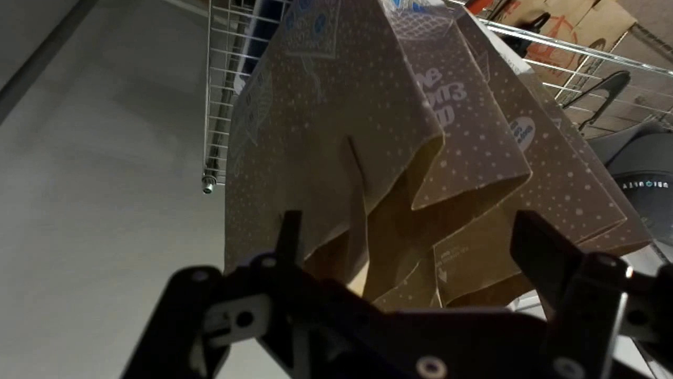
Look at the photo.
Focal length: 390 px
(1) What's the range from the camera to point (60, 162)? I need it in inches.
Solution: 30 inches, roughly.
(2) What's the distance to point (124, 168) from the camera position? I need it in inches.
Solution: It's 33 inches away.
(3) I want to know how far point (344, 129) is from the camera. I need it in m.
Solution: Point (344, 129) sits about 0.33 metres away.
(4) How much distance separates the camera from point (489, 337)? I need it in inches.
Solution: Roughly 3 inches from the viewpoint.
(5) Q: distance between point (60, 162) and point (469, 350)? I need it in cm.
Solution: Close to 90 centimetres.
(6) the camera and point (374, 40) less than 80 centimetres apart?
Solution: yes
